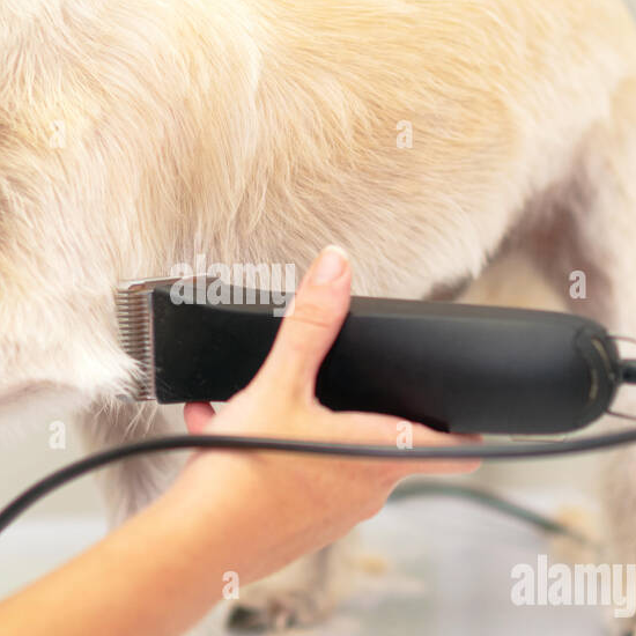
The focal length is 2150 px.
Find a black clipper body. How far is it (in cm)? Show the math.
Location: (378, 355)
Endpoints: (121, 332), (622, 377)
Apparent size = sqrt((622 - 121)**2 + (377 - 332)**2) = 503 px
Actual size ~ 18.7 cm
Distance from the camera = focal length * actual size / apparent size = 2150 * 18.7 / 503 = 79.9 cm
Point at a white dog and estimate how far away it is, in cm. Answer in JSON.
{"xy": [128, 145], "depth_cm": 83.6}
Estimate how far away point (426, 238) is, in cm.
93.3
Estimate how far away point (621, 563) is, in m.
1.095
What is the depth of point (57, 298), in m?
0.812
